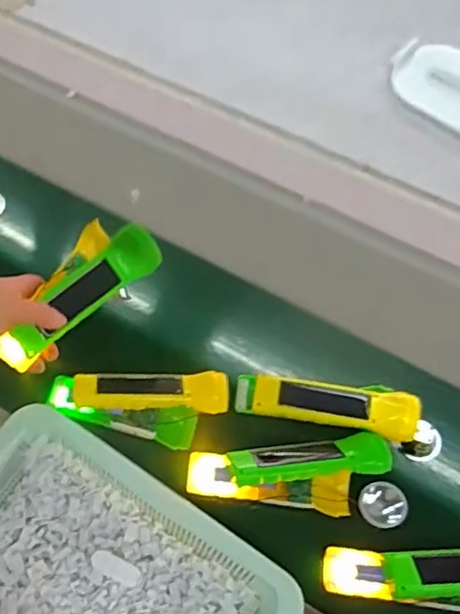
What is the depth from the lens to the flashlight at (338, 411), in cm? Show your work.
Opposite edges: (236, 384), (441, 441)
Real size across the line of sight ≈ 22.8 cm
Size in pixels = √((441 − 236)² + (441 − 384)²) = 213 px
Focal length ≈ 620 px
Depth = focal length × real size ÷ size in pixels = 620 × 22.8 ÷ 213 = 66.4 cm
